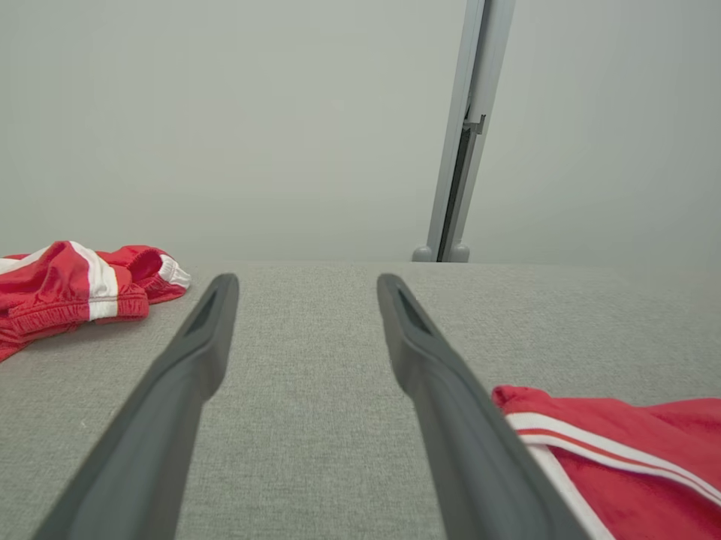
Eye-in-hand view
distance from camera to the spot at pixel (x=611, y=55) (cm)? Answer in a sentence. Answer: From the viewpoint of this photo, the spot at pixel (x=611, y=55) is 65 centimeters away.
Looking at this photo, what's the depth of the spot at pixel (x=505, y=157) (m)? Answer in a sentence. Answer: In camera coordinates, the spot at pixel (x=505, y=157) has a depth of 0.72 meters.
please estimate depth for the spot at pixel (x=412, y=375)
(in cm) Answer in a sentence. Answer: The range from the camera to the spot at pixel (x=412, y=375) is 8 centimeters.
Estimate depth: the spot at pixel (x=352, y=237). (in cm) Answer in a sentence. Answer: The distance between the lens and the spot at pixel (x=352, y=237) is 75 centimeters.
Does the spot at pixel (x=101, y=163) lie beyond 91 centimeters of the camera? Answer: no
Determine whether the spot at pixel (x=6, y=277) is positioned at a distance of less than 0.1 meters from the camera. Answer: no
